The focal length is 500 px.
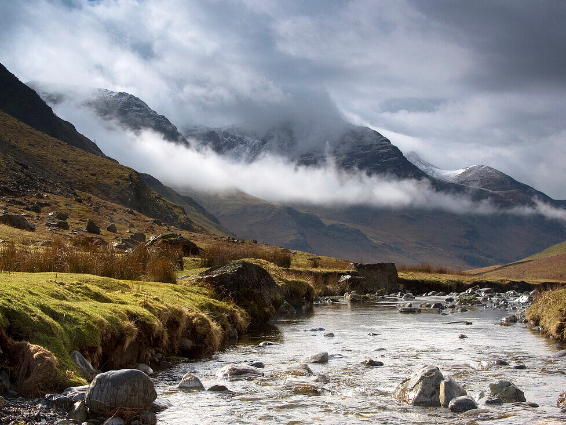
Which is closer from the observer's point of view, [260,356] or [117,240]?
[260,356]

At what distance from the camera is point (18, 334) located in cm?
806

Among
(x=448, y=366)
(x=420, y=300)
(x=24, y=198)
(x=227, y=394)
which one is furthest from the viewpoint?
(x=24, y=198)

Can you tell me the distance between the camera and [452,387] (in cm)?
912

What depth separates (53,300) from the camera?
987 cm

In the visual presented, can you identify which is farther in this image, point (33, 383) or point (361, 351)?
point (361, 351)

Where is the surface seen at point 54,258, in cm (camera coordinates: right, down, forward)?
(-718, 144, 1565)

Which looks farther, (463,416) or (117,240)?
(117,240)

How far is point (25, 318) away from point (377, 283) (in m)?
34.6

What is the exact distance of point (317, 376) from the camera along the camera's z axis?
416 inches

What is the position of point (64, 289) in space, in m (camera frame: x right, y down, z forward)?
(-4.91, 1.74, 11.22)

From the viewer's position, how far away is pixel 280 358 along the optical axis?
505 inches

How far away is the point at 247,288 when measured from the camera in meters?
19.4

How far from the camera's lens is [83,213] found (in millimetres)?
57965

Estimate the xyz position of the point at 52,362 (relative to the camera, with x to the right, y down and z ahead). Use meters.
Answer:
(-3.59, 2.33, 7.76)

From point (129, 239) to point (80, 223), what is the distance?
15892 mm

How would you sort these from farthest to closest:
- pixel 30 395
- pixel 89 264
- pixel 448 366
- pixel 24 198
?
pixel 24 198, pixel 89 264, pixel 448 366, pixel 30 395

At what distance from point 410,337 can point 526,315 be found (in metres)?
7.64

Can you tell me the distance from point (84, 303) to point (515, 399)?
29.1 feet

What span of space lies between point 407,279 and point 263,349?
105 feet

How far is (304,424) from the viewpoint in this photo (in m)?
7.67

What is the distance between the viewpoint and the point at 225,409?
27.7 feet

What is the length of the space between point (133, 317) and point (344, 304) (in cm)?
1995
